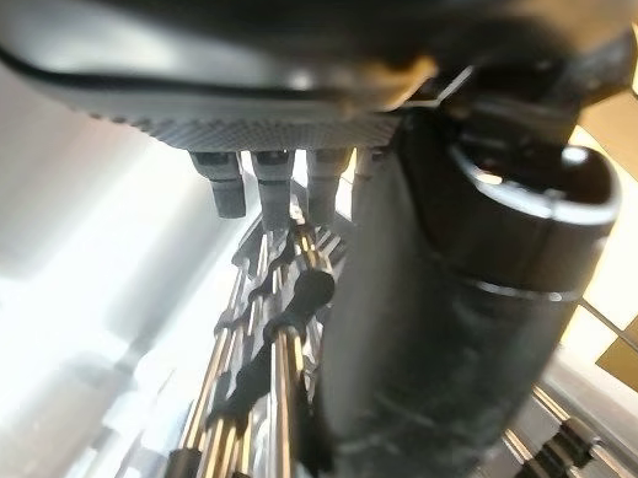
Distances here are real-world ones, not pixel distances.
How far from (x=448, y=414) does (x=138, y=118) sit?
0.229 ft

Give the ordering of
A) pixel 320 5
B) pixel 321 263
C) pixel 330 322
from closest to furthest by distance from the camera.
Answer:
pixel 320 5 < pixel 330 322 < pixel 321 263

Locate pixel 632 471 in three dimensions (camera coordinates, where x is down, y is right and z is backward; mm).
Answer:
(127, 171, -201)

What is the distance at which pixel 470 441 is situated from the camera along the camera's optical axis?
5.9 centimetres

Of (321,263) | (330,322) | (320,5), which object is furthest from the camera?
(321,263)

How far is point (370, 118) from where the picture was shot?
0.062 meters

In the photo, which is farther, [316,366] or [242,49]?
[316,366]

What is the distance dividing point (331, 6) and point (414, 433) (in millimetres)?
62

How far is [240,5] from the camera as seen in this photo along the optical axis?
0.046 m

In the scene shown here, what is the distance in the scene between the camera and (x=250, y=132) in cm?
7.1

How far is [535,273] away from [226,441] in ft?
0.232

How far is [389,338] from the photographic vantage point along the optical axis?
5.6 cm

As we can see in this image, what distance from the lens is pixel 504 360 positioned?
0.171 ft

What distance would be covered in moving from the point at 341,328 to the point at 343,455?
0.022 m

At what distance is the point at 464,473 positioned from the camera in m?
0.064

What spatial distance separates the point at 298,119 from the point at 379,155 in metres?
0.030

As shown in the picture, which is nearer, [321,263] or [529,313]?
[529,313]

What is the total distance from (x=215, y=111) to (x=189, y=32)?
13mm

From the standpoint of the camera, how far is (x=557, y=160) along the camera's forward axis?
0.050 m

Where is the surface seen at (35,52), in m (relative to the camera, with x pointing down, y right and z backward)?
(-0.025, -0.038, -0.050)

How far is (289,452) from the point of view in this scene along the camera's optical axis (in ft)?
0.217

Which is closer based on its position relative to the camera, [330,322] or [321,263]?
[330,322]

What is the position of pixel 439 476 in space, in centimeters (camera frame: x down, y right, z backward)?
(4.1, 2.1, -6.3)
